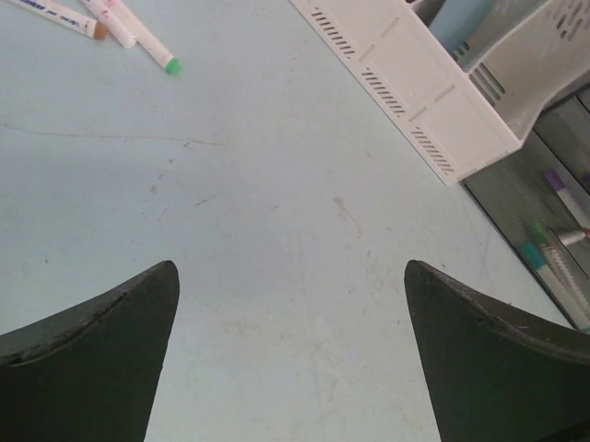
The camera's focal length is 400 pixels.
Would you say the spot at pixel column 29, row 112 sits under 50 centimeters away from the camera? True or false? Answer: true
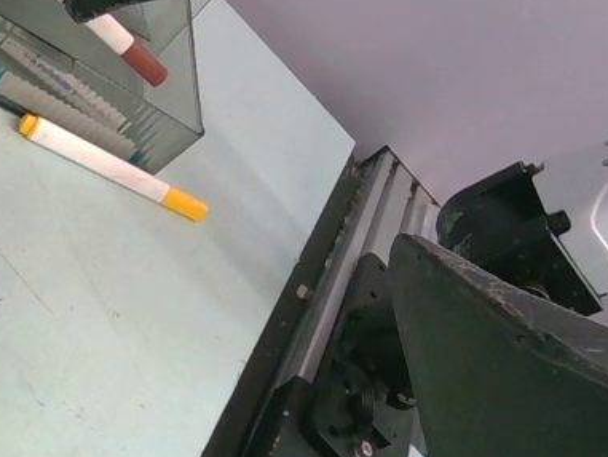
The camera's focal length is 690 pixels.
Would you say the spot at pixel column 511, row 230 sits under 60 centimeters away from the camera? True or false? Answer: true
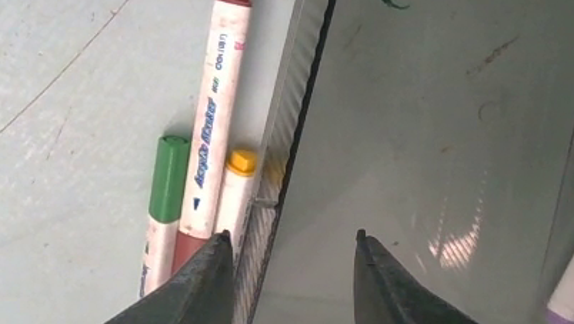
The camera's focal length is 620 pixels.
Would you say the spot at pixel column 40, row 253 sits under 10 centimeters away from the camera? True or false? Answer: false
